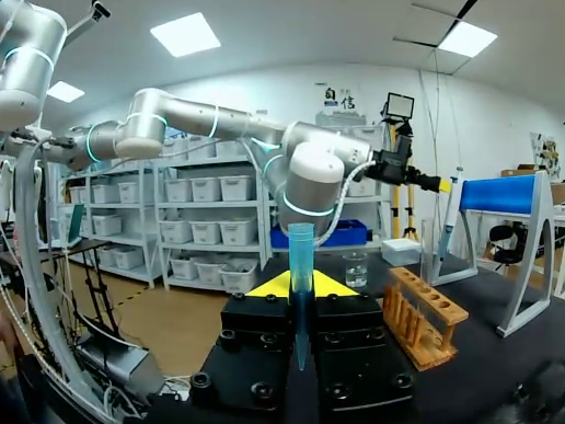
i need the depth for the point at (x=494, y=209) Around 31.0 centimetres
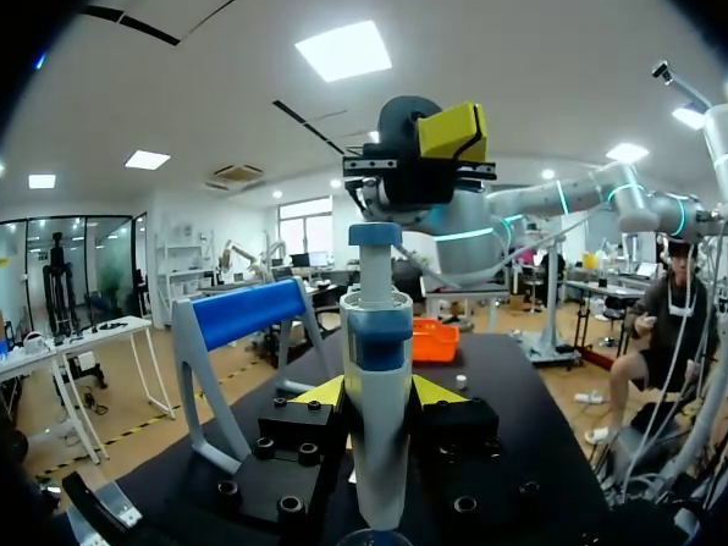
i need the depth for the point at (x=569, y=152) Around 275.2 centimetres
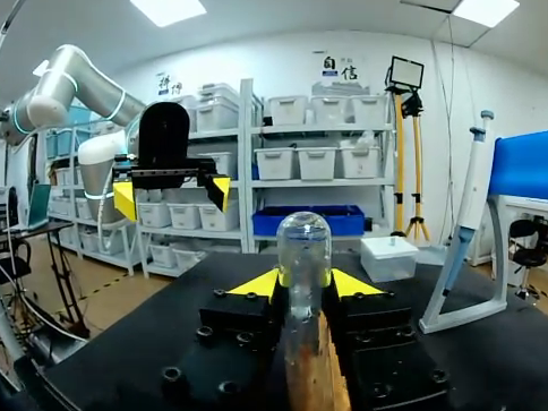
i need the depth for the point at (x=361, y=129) Around 164.6 centimetres
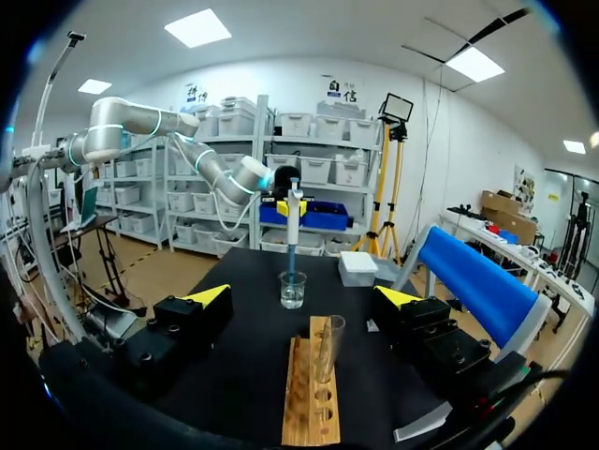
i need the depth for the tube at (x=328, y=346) Around 17.4 centimetres
